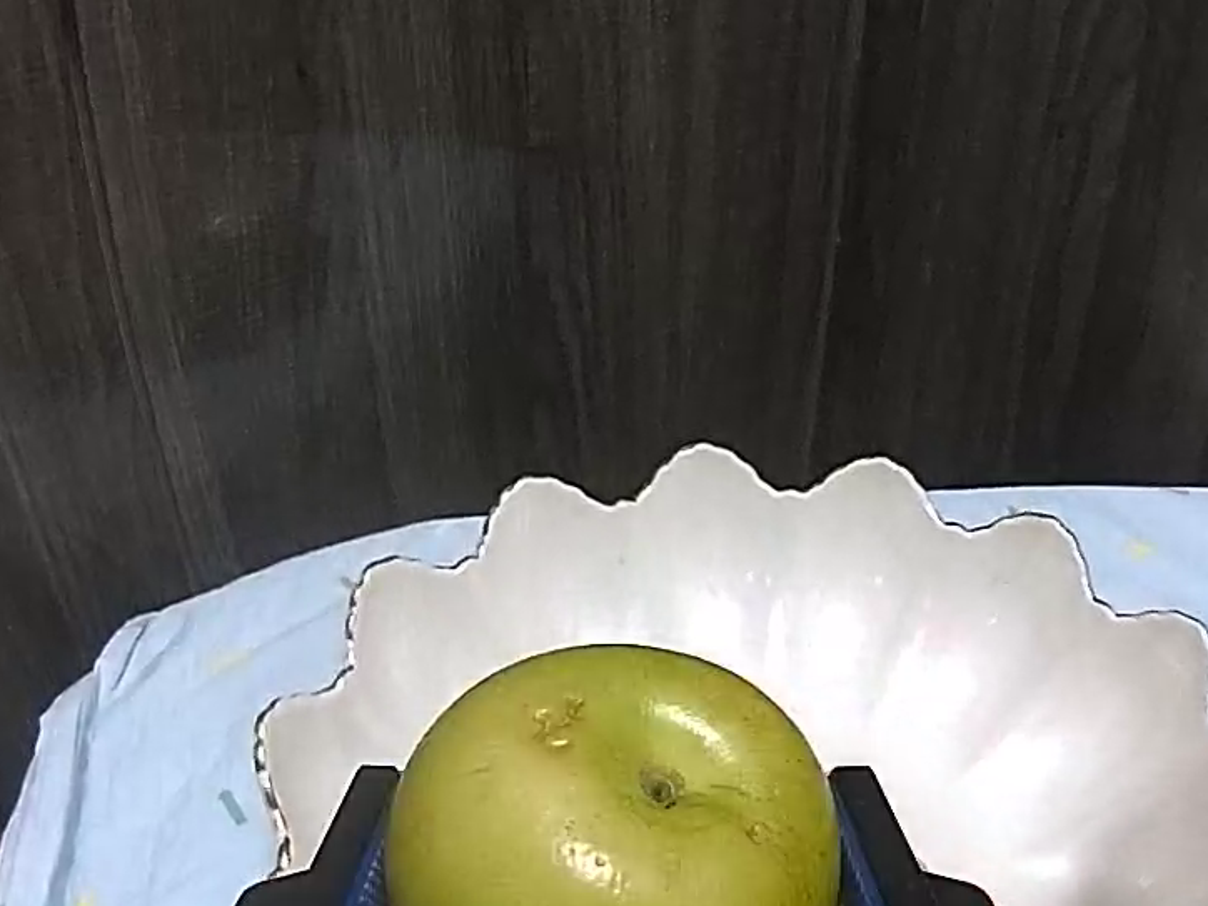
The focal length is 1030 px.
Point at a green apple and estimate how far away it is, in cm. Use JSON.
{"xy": [609, 851], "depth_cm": 8.5}
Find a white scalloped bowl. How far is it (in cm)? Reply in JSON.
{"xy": [1045, 746], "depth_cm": 31.1}
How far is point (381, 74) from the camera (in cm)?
37.8
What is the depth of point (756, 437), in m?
0.68
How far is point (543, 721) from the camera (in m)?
0.09
